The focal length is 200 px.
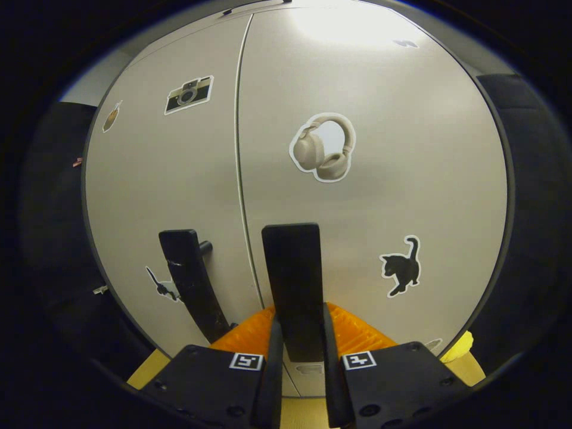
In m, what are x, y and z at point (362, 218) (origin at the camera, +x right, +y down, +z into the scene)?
(0.053, 0.003, 0.124)

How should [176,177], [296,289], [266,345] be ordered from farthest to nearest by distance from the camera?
[176,177] → [296,289] → [266,345]

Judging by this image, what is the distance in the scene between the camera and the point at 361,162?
11.7 cm

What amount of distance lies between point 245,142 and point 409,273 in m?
0.17

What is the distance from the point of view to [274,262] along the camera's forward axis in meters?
0.10

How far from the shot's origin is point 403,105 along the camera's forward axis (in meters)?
0.10

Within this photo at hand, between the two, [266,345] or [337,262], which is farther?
[337,262]

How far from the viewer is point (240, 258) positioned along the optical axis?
14.0 cm

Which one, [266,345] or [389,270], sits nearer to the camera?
[266,345]

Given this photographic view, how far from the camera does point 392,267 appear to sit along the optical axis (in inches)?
4.99

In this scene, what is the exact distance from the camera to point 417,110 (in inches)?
4.04

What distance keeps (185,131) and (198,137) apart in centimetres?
1.8

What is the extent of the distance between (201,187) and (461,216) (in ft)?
0.72

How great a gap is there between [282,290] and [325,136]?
11.5 cm

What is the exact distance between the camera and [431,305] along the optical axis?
5.08 inches

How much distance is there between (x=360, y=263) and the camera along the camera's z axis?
12.9cm

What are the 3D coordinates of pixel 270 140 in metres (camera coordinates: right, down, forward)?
(-0.012, -0.058, 0.123)

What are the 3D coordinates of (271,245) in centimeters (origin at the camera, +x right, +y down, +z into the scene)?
(-0.8, 1.8, 10.0)

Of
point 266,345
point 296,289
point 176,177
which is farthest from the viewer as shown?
point 176,177

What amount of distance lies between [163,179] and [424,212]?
21.5 centimetres

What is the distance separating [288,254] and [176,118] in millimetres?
158

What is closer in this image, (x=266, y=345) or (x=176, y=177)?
(x=266, y=345)

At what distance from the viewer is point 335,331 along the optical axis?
0.09 m
